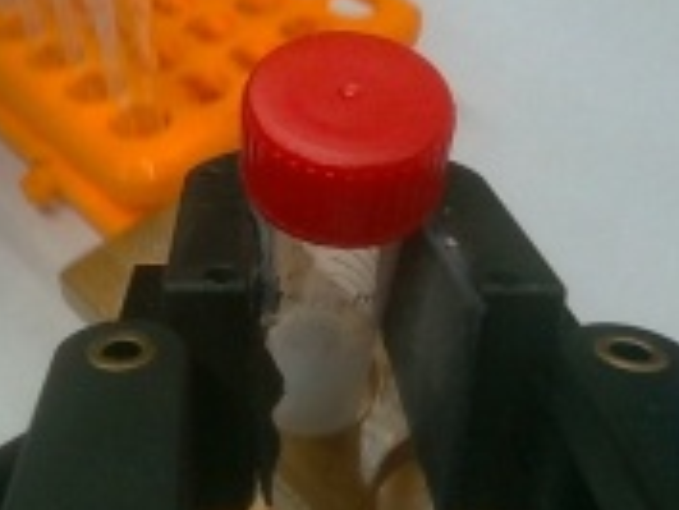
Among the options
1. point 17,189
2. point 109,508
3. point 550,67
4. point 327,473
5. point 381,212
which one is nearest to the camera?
point 109,508

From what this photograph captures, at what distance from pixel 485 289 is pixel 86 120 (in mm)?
179

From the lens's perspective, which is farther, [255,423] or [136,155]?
[136,155]

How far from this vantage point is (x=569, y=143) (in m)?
0.305

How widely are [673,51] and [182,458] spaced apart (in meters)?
0.333

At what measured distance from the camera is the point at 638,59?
1.118 feet

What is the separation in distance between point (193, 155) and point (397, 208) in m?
0.154

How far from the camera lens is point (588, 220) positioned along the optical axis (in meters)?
0.279

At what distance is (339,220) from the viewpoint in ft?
0.263

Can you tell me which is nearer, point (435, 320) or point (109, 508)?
point (109, 508)

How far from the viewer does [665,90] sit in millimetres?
327

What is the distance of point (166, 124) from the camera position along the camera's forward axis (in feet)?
0.759

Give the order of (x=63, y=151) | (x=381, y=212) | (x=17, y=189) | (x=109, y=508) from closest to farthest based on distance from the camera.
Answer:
(x=109, y=508) < (x=381, y=212) < (x=63, y=151) < (x=17, y=189)

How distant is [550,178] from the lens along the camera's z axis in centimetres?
29.2

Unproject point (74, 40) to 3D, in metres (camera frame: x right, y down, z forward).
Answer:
(-0.078, -0.063, 0.235)

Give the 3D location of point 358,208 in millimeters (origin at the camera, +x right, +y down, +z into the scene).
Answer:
(2, -4, 79)

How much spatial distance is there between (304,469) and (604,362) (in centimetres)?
4.3

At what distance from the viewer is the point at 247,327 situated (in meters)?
0.078

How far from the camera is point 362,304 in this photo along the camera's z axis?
0.092 m

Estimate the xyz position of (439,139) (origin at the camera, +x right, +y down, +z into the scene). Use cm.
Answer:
(0.9, -1.1, 7.9)

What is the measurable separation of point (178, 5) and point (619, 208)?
162 millimetres

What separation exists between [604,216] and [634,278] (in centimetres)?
2.6
